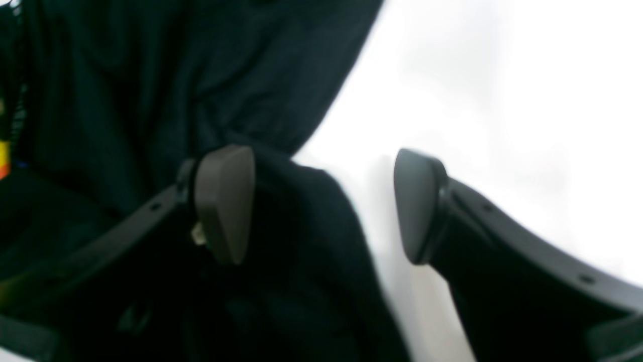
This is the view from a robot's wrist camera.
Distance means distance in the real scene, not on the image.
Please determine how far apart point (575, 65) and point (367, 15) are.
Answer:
113 millimeters
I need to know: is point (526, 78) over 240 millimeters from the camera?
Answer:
nope
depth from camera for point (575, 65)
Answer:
143 millimeters
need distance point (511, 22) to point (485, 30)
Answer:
14 millimeters
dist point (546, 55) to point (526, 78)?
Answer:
16 millimeters
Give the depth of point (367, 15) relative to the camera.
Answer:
159 millimeters
